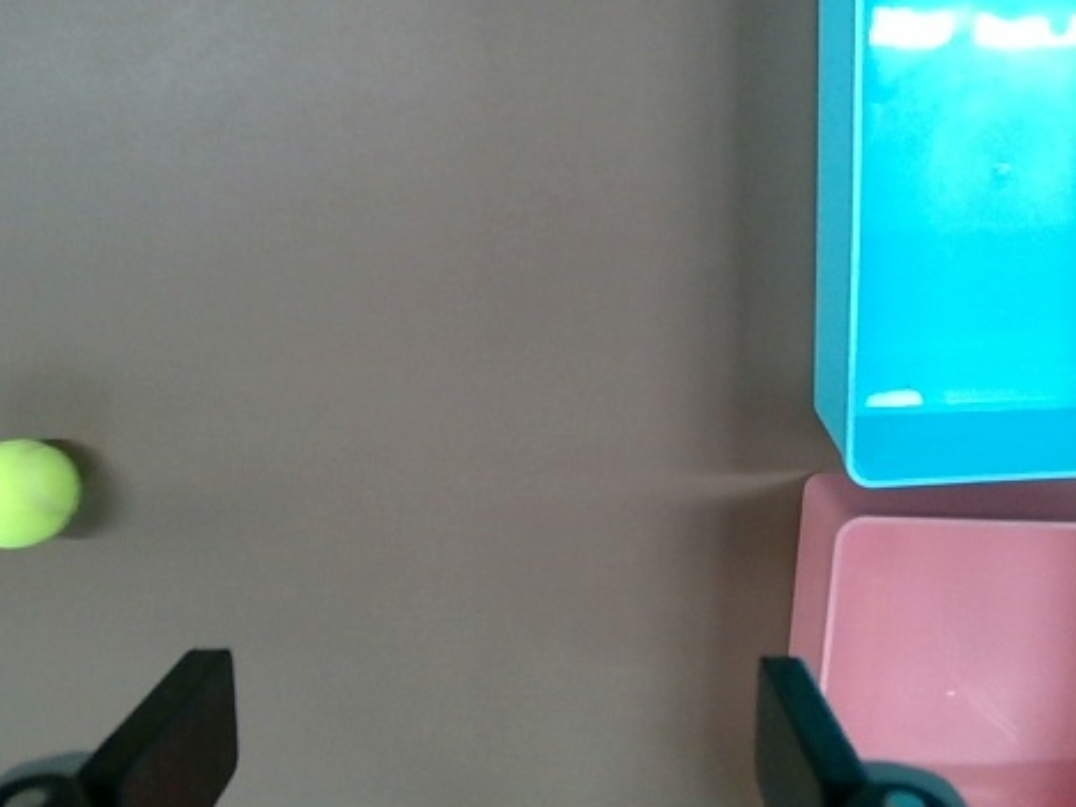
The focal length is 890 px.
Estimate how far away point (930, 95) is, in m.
0.540
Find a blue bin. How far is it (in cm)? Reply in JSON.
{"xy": [1054, 152], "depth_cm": 55.2}
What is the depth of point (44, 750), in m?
0.639
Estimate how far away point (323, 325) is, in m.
0.568
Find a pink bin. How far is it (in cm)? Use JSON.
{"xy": [1040, 644], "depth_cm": 62.0}
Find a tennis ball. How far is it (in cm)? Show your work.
Pixel: (17, 490)
Edges: (14, 440), (14, 548)
Apparent span = 548 − 440 = 108 px
True span ≈ 6.7 cm
Distance = focal length × true span / apparent span = 890 × 6.7 / 108 = 55.2 cm
